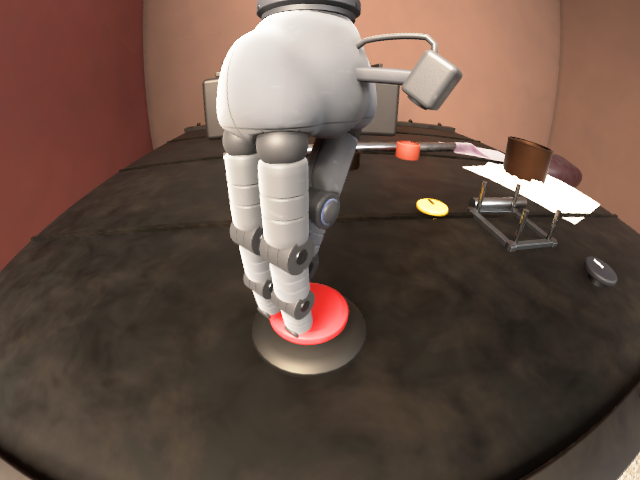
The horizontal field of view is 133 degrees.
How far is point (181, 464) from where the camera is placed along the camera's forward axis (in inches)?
5.26

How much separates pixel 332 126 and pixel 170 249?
13.28 inches

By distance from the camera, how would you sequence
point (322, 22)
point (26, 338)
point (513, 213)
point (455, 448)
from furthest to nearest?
1. point (513, 213)
2. point (26, 338)
3. point (455, 448)
4. point (322, 22)

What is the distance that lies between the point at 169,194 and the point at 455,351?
0.61 meters

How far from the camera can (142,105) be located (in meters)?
1.46

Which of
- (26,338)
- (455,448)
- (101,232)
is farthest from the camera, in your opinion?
(101,232)

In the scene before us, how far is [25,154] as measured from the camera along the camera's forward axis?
0.56 meters

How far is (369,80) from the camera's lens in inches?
4.69

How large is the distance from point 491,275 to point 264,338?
0.30m

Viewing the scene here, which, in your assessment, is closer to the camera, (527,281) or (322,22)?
(322,22)

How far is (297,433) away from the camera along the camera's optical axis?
0.17 meters

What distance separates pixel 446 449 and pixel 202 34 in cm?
210.6

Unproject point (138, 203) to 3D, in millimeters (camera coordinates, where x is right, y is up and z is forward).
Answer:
(-406, 82, 521)

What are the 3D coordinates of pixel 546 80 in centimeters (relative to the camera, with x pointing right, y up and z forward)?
(210.4, 148.2, 163.5)

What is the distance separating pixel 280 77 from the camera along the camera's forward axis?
10.2 cm

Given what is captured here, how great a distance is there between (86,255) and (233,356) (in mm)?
346

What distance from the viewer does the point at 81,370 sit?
0.18 metres

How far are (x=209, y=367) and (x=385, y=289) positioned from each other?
8.07 inches

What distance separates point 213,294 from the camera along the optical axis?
0.29 meters

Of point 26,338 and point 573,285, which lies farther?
point 573,285

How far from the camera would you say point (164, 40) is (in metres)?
1.31

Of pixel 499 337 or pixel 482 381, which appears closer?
pixel 482 381

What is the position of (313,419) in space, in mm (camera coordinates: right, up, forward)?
(-5, -135, 178)
